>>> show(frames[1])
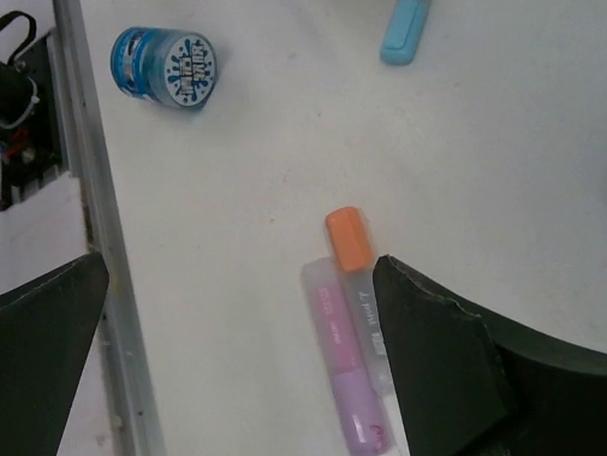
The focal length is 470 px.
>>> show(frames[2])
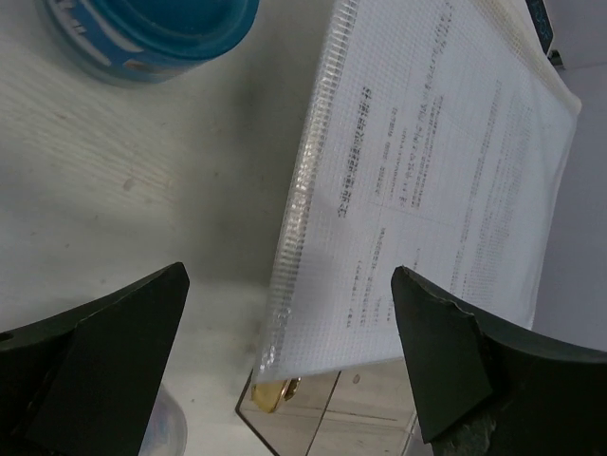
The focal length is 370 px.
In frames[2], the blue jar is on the left.
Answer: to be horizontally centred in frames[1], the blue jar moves right.
